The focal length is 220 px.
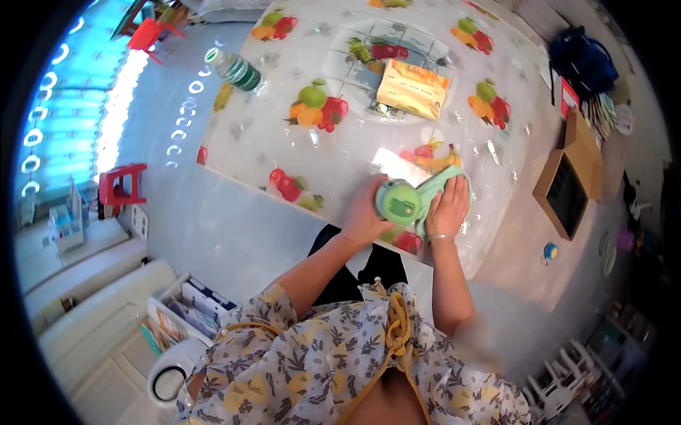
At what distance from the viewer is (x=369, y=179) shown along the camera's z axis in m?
0.455

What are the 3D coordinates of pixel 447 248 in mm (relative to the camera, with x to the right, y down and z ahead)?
(201, 60, 398)

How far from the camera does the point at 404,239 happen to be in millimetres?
477

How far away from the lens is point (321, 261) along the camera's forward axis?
1.100 feet

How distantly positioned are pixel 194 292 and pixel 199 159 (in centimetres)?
144.2

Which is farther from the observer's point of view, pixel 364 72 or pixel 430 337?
pixel 364 72

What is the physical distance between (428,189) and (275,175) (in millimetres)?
338

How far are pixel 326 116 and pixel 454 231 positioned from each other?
368 mm

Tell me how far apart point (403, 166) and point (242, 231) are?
47.82 inches

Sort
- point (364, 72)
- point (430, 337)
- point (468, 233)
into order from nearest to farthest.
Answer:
point (430, 337) → point (364, 72) → point (468, 233)

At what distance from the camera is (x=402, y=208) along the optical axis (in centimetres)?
31.1

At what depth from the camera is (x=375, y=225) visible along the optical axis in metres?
0.394

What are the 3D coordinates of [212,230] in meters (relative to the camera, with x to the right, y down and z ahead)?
(-0.939, 0.083, 1.314)

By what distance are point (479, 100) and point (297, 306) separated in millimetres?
584

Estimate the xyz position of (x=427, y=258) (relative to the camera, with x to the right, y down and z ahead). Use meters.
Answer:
(0.189, 0.094, 0.479)

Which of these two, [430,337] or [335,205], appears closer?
[430,337]

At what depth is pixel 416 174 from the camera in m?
0.446

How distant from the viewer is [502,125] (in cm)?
39.9

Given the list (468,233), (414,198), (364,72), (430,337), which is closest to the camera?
(430,337)

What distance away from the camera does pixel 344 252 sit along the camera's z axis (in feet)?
1.193

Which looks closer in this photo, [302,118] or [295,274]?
[295,274]

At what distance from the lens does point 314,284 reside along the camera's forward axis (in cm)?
32.8

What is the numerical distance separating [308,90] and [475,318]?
576 mm
